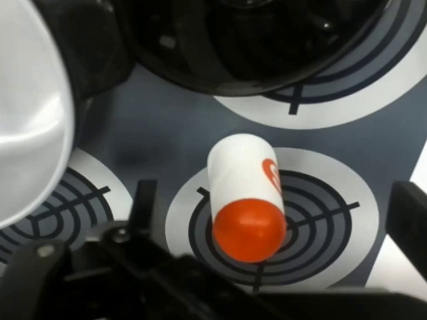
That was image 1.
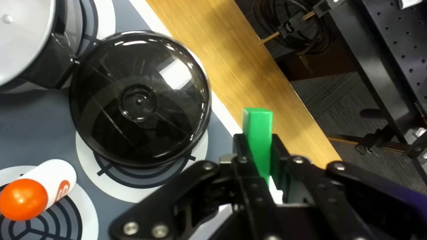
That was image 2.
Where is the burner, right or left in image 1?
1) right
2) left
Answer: 1)
